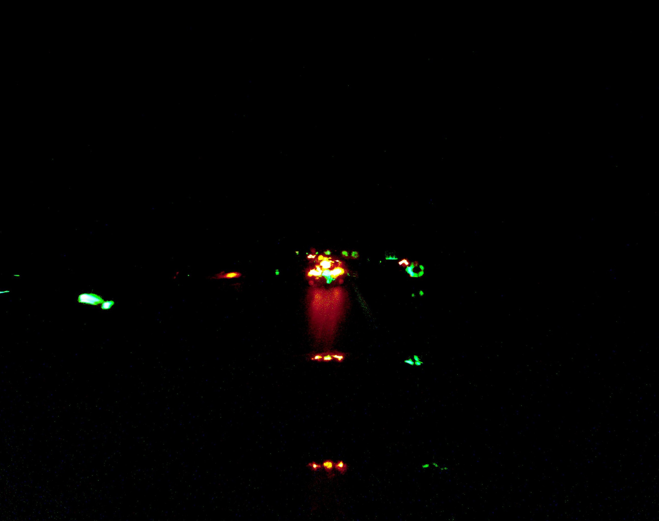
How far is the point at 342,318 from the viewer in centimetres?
683

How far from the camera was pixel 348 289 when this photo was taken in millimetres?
13103

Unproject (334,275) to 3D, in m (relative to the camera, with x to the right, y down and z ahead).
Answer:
(0.05, 0.93, 14.47)

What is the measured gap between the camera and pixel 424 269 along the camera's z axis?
717 inches

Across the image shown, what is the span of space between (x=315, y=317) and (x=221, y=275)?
4216 mm

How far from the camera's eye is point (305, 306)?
8.39 metres

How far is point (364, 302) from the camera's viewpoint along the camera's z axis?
883cm

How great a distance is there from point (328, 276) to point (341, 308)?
6.86 metres

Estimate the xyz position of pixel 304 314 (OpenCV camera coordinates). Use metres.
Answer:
(-0.85, 1.57, 7.04)

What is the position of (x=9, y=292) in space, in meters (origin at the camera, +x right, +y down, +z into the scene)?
(-4.23, 0.43, 3.21)

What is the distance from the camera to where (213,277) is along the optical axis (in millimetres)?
8388

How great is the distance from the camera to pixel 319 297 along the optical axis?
10432 millimetres

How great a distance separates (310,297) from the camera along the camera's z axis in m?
10.7

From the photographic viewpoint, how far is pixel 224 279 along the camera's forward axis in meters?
9.23

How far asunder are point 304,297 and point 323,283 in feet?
13.3
